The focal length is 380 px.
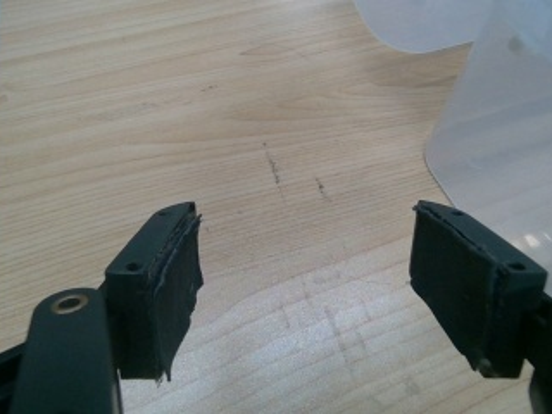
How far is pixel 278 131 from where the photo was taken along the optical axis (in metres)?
0.22

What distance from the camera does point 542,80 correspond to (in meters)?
0.13

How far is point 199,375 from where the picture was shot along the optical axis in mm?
154

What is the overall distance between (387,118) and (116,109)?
6.55 inches

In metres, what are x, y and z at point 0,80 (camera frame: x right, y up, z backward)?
(-0.182, 0.084, -0.241)

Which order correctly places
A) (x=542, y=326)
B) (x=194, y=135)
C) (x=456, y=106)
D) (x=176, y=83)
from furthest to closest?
(x=176, y=83) → (x=194, y=135) → (x=456, y=106) → (x=542, y=326)

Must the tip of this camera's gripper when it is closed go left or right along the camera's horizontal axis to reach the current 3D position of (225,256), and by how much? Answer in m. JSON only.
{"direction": "left", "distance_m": 0.032}

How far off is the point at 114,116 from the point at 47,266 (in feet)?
0.32

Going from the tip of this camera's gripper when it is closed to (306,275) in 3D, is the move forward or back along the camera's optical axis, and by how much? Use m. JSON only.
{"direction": "forward", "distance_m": 0.063}

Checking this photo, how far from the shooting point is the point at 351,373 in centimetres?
15.5

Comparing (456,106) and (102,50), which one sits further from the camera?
(102,50)

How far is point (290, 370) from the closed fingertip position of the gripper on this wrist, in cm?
7.3

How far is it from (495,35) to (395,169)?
81 millimetres

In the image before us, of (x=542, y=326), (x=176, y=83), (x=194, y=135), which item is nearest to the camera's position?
(x=542, y=326)

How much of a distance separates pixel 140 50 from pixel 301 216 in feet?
0.56

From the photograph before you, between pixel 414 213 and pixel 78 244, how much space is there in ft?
0.56

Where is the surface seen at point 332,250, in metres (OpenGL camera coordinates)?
(0.027, -0.021, -0.183)

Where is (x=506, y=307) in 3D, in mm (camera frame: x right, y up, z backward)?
(43, -19, -71)

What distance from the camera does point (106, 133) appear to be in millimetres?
219

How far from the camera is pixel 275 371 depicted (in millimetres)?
155

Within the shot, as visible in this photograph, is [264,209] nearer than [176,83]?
Yes

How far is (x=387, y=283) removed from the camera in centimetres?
17.4

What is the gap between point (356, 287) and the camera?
0.17 metres

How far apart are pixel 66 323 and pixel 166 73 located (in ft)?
0.71

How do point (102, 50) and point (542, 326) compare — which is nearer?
point (542, 326)

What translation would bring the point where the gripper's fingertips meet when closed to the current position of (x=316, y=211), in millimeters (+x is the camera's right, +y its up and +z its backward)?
(14, 5, -80)

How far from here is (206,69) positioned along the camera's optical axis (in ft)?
0.81
